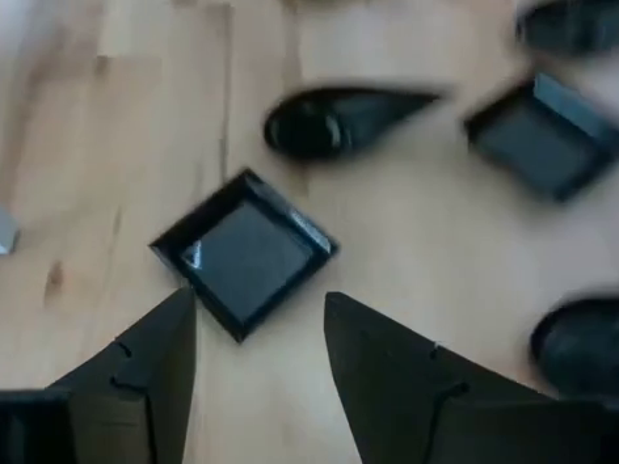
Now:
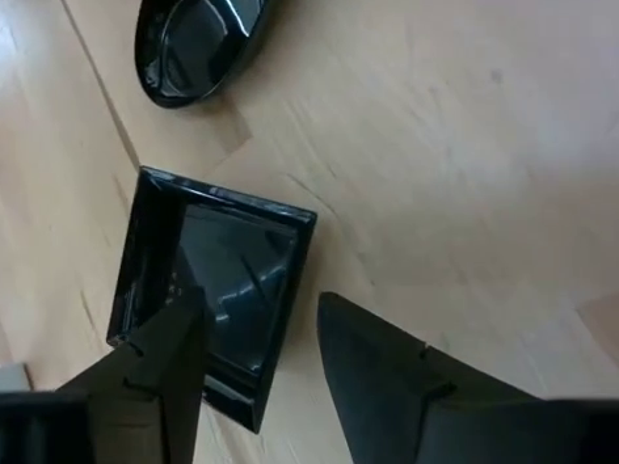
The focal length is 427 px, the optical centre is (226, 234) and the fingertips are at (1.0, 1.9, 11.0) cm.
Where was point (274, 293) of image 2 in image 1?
[285, 279]
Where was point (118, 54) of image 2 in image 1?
[252, 102]
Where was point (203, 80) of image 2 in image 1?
[303, 150]
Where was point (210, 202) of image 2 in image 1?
[266, 208]
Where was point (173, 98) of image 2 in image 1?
[277, 146]
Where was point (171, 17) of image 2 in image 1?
[314, 106]
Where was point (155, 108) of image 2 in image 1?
[263, 143]
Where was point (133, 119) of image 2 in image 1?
[239, 141]
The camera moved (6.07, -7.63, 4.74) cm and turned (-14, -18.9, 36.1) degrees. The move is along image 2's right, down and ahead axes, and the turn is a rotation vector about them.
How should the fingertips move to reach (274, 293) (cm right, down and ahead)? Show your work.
Match in image 1: (285, 279)
Lens distortion: small
With the camera's turn undone = (285, 279) rotated by (14, 18.9, -36.1) degrees = (418, 83)
Disparity in y = 83 - 293 = -210 px
Pixels from centre = 83 - 234 = -151 px
Depth = (focal length × move down - pixels from centre × move ahead) / disparity = (427 × (-7.63) - (-151) × 4.74) / (-210) = (-3258.01 - (-715.74)) / (-210) = -2542.27 / (-210) = 12.1 cm
Right of the camera = (x - centre x) × depth / focal length = (274 - 226) × 12.1 / 427 = 1.4 cm
Down from the camera = (y - centre y) × depth / focal length = (293 - 234) × 12.1 / 427 = 1.7 cm
Offset = (right, down, depth) - fingertips = (1.4, 1.7, 12.1) - (1.0, 1.9, 11.0) = (0.4, -0.2, 1.1) cm
Would closing now pinch that exact spot? maybe
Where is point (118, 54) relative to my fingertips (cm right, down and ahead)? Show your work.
Match in image 1: (252, 102)
Lens distortion: small
With the camera's turn undone = (252, 102) rotated by (14, 18.9, -36.1) degrees = (268, -62)
Disparity in x = 268 - 118 = 150 px
Pixels from centre = 268 - 226 = 42 px
Depth = (focal length × move right - pixels from centre × move ahead) / disparity = (427 × 6.07 - 42 × 4.74) / 150 = (2591.89 - 199.08) / 150 = 2392.81 / 150 = 16.0 cm
Right of the camera = (x - centre x) × depth / focal length = (118 - 226) × 16.0 / 427 = -4.0 cm
Down from the camera = (y - centre y) × depth / focal length = (54 - 234) × 16.0 / 427 = -6.7 cm
Offset = (right, down, depth) - fingertips = (-4.0, -6.7, 16.0) - (1.0, 1.9, 11.0) = (-5.0, -8.6, 5.0) cm
Would closing now pinch that exact spot? no
